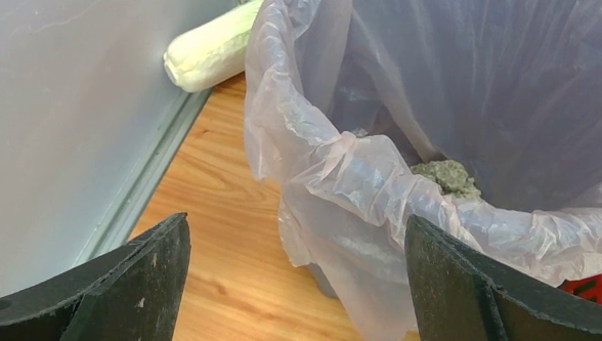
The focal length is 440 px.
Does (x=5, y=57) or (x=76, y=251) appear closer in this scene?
(x=5, y=57)

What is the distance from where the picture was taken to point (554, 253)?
7.09 inches

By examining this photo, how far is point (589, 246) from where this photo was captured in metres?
0.182

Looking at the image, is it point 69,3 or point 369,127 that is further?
point 369,127

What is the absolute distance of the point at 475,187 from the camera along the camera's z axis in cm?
45.8

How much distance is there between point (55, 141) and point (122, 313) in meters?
0.365

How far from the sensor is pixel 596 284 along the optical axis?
355 millimetres

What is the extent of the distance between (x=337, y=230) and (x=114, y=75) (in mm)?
351

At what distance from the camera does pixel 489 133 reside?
41.5 centimetres

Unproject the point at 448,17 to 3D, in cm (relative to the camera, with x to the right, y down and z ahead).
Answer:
(11.8, -12.2, 35.3)

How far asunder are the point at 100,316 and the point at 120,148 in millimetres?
463

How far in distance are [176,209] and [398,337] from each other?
0.301 meters

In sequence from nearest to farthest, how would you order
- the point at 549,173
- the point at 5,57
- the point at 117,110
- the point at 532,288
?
1. the point at 532,288
2. the point at 5,57
3. the point at 549,173
4. the point at 117,110

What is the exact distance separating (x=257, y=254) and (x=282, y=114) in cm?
28.8

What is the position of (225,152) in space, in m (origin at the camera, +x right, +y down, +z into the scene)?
(-0.090, -0.022, 0.528)

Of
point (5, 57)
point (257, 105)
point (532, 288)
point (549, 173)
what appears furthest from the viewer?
point (549, 173)

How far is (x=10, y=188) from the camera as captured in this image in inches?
14.34

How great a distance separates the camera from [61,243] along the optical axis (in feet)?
1.493

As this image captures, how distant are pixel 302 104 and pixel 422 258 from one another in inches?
4.02

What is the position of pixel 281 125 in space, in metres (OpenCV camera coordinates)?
(-0.009, -0.020, 0.201)

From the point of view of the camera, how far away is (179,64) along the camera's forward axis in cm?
52.5

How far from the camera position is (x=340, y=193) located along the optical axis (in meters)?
0.190

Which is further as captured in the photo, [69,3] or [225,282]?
[225,282]
